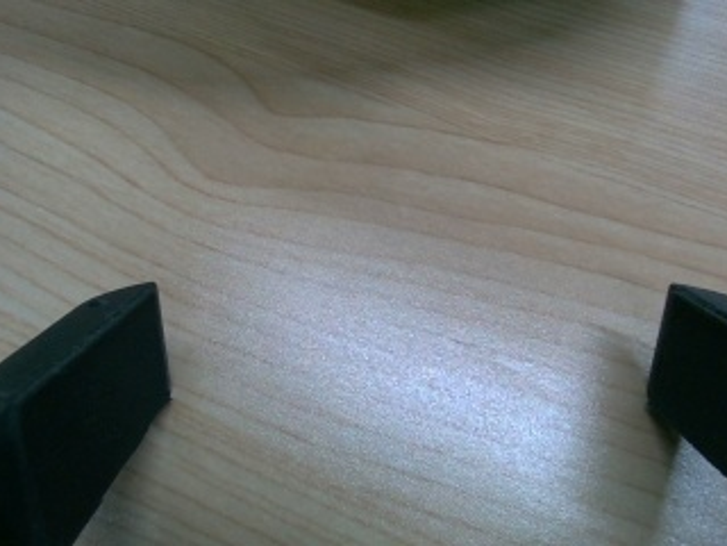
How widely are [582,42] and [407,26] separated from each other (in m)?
0.051

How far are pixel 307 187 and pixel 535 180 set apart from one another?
0.186 ft

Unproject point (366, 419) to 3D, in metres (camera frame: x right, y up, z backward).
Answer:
(0.001, -0.030, -0.100)

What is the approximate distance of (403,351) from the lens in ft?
0.347

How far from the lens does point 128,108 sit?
0.133 m

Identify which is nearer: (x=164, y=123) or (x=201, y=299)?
(x=201, y=299)

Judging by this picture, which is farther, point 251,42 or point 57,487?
point 251,42

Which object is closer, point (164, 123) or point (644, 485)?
point (644, 485)

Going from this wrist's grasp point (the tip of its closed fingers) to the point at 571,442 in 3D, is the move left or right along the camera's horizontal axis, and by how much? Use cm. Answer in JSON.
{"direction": "right", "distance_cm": 3.3}

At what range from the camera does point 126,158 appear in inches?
4.98

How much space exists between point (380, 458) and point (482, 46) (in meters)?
0.116

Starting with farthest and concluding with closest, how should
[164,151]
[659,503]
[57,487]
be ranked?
[164,151] → [659,503] → [57,487]

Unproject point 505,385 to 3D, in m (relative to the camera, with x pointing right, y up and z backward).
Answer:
(0.030, -0.023, -0.103)

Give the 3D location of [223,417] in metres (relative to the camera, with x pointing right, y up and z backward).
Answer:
(-0.029, -0.029, -0.100)

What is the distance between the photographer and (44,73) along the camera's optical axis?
139 millimetres

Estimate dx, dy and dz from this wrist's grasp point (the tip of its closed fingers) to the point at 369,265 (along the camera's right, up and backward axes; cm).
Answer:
(-0.7, 1.0, -0.2)

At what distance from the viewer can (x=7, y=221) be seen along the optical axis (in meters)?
0.119

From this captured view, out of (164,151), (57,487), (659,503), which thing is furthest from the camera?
(164,151)

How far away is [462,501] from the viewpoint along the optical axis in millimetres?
94

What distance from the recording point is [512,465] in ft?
0.317

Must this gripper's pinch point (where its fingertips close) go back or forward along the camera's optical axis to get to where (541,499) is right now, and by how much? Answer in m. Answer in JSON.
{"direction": "back", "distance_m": 0.018}

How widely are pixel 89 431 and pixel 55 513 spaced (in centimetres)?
1.0

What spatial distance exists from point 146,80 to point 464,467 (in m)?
0.129

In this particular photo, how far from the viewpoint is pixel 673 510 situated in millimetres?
93

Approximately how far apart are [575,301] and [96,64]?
144 millimetres

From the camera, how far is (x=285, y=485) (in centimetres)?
9.5

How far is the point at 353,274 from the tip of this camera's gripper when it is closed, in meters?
0.014
